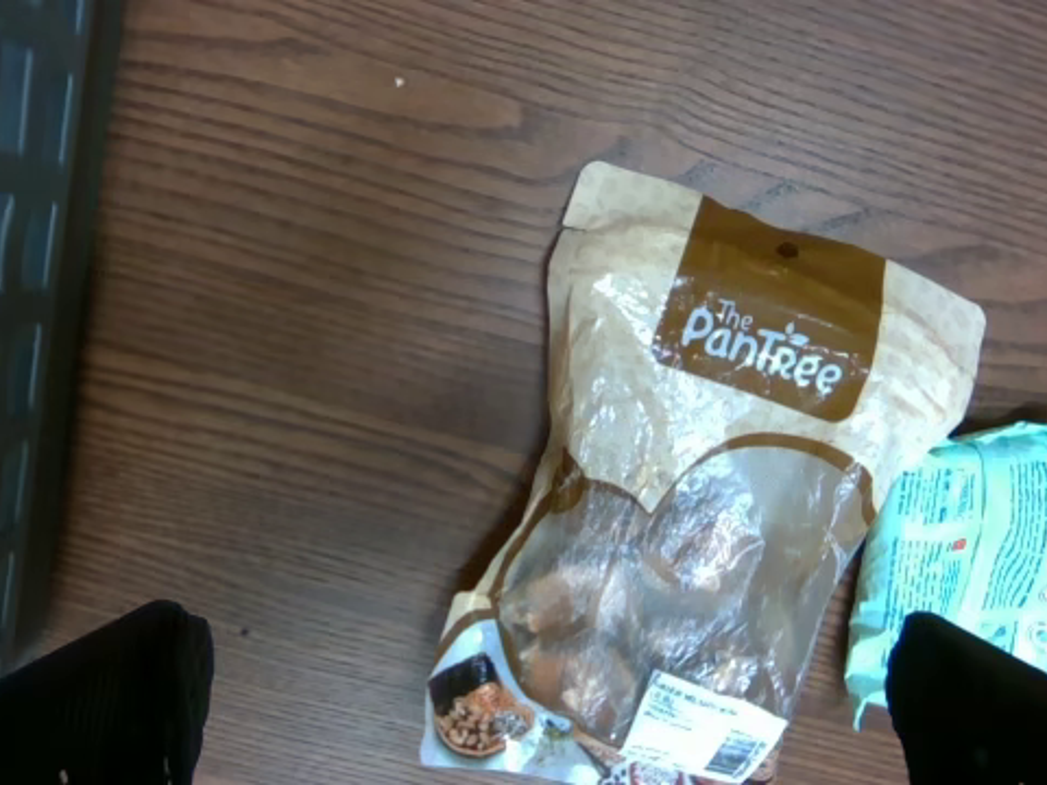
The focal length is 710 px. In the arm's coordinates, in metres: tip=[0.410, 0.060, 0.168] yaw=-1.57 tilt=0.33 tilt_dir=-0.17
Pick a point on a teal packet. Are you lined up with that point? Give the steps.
Teal packet: at (971, 535)
Going straight down, the gripper lands at: (511, 423)
Error right in the image ~ 0.166 m
Error up in the image ~ -0.036 m
Image right, in the arm's axes = (cos(yaw), sin(yaw)) = (cos(-1.57), sin(-1.57)) = (0.001, -1.000)
Image up, in the arm's axes = (-sin(yaw), cos(yaw)) = (1.000, 0.001)
Move = error right * image right + error up * image up = 0.166 * (0.001, -1.000) + (-0.036) * (1.000, 0.001) = (-0.036, -0.166) m
Goal = tip + move = (0.410, 0.060) + (-0.036, -0.166) = (0.374, -0.106) m
Length of the move = sqrt((-0.036)**2 + (-0.166)**2) = 0.170 m
Lined up (within 0.02 m)? 0.170 >= 0.02, so no
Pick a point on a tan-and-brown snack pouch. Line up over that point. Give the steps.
Tan-and-brown snack pouch: at (764, 358)
Going straight down, the gripper lands at: (511, 423)
Error right in the image ~ 0.082 m
Error up in the image ~ 0.028 m
Image right, in the arm's axes = (cos(yaw), sin(yaw)) = (cos(-1.57), sin(-1.57)) = (0.001, -1.000)
Image up, in the arm's axes = (-sin(yaw), cos(yaw)) = (1.000, 0.001)
Move = error right * image right + error up * image up = 0.082 * (0.001, -1.000) + 0.028 * (1.000, 0.001) = (0.028, -0.082) m
Goal = tip + move = (0.410, 0.060) + (0.028, -0.082) = (0.438, -0.022) m
Length of the move = sqrt(0.028**2 + (-0.082)**2) = 0.087 m
Lined up before moving (within 0.02 m)? 0.087 >= 0.02, so no
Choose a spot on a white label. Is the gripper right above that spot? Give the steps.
White label: at (701, 733)
Going straight down, the gripper lands at: (511, 423)
Error right in the image ~ 0.067 m
Error up in the image ~ -0.105 m
Image right, in the arm's axes = (cos(yaw), sin(yaw)) = (cos(-1.57), sin(-1.57)) = (0.001, -1.000)
Image up, in the arm's axes = (-sin(yaw), cos(yaw)) = (1.000, 0.001)
Move = error right * image right + error up * image up = 0.067 * (0.001, -1.000) + (-0.105) * (1.000, 0.001) = (-0.105, -0.067) m
Goal = tip + move = (0.410, 0.060) + (-0.105, -0.067) = (0.305, -0.007) m
Length of the move = sqrt((-0.105)**2 + (-0.067)**2) = 0.125 m
Lined up (within 0.02 m)? 0.125 >= 0.02, so no
